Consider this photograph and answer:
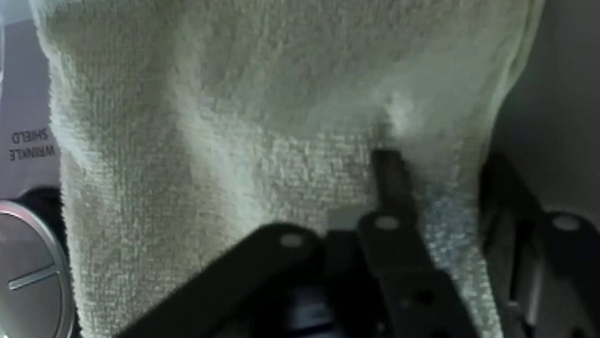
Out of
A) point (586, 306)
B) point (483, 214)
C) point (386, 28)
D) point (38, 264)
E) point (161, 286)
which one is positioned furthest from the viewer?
point (38, 264)

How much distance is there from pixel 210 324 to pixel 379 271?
0.091ft

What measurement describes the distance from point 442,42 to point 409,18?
11 millimetres

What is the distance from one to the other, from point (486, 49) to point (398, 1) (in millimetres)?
27

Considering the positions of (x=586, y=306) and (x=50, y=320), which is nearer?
(x=586, y=306)

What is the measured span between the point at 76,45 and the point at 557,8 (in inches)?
5.91

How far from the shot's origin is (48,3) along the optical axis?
0.21m

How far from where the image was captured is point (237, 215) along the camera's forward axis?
202 mm

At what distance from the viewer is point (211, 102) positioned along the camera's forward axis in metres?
0.20

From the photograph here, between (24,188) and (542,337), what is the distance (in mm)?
207

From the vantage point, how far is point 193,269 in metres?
0.22

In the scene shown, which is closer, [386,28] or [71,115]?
[386,28]

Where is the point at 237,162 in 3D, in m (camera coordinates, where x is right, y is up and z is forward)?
(-0.018, 0.002, 0.197)

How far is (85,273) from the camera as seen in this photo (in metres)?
0.23

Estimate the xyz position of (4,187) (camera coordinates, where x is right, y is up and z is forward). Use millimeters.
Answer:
(-116, -7, 262)

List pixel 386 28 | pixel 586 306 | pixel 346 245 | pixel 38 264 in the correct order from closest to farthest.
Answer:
pixel 586 306 < pixel 346 245 < pixel 386 28 < pixel 38 264

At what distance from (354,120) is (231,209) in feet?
0.17

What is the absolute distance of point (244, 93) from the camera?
195mm

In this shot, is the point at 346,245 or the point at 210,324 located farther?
the point at 346,245

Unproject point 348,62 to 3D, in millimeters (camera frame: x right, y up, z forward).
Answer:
(14, 30, 182)

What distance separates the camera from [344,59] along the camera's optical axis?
18.2 centimetres

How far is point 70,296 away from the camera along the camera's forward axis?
0.24 meters

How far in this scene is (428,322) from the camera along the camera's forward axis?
9.3 centimetres
